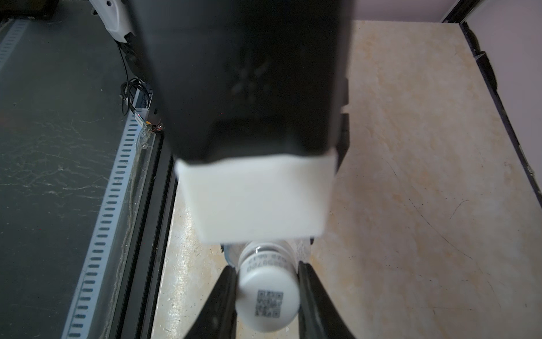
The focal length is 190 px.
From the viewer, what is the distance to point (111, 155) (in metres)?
0.383

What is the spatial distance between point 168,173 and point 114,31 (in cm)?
22.8

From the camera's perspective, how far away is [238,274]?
93mm

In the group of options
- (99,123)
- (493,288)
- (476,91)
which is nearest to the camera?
(493,288)

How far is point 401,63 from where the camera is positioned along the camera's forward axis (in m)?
0.488

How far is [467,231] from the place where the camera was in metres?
0.366

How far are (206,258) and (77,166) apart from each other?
0.311 m

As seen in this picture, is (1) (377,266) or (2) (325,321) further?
(1) (377,266)

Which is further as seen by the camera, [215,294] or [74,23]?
[74,23]

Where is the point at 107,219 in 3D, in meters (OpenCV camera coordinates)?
(-0.297, 0.084, 0.345)

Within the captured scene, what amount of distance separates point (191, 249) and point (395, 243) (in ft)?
1.176

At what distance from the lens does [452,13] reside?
57.4 cm

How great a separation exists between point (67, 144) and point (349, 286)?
597 mm

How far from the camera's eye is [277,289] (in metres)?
0.086

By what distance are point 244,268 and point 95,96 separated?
548 millimetres

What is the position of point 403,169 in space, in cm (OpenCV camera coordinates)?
(26.7, -0.1, 39.9)

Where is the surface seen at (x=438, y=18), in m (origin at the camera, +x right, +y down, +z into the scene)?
(0.511, -0.430, 0.597)

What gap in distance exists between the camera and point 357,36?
51.2cm

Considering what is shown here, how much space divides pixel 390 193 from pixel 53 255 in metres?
0.610

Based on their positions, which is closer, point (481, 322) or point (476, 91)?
point (481, 322)

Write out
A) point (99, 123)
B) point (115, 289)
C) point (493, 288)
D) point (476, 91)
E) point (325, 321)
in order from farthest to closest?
point (476, 91) → point (99, 123) → point (493, 288) → point (115, 289) → point (325, 321)

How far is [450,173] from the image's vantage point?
1.314 feet

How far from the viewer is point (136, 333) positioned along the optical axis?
0.978 ft
